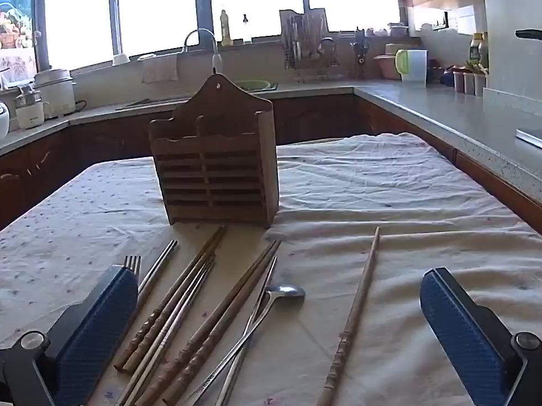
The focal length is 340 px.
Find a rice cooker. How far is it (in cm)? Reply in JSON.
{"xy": [53, 84], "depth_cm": 168.3}
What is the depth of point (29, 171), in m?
1.191
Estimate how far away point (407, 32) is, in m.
1.975
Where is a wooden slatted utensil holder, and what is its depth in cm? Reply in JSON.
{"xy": [215, 148], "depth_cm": 38.9}
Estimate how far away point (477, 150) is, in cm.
47.4
